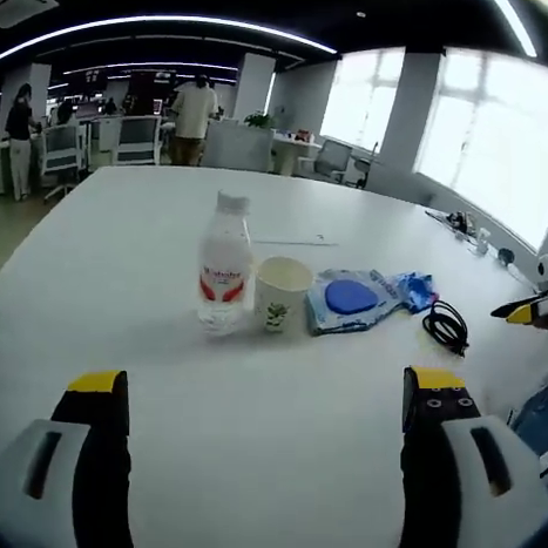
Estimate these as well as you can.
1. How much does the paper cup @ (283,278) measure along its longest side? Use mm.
Approx. 96 millimeters.
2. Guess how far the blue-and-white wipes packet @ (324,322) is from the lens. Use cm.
Approx. 34.1 centimeters.
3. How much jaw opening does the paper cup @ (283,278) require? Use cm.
Approx. 5.6 centimeters.
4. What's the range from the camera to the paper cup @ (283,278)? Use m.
Approx. 0.326 meters.
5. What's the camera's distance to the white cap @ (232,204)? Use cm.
Approx. 21.6 centimeters.
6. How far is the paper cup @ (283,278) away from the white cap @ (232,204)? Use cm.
Approx. 14.1 centimeters.
